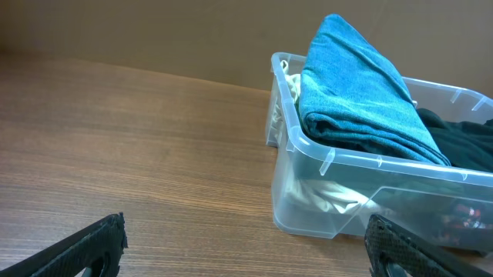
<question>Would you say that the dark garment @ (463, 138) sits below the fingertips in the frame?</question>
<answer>No.</answer>
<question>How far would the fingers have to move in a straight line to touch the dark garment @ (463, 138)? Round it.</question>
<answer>Something like 15 inches.</answer>
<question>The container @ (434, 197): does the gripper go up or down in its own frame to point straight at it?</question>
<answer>Go down.</answer>
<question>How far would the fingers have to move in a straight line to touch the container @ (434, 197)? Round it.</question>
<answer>Something like 9 inches.</answer>
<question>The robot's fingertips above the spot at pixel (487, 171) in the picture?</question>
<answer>No.</answer>
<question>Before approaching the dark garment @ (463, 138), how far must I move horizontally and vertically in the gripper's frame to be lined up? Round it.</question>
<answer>You'd move 12 inches right and 3 inches down.</answer>
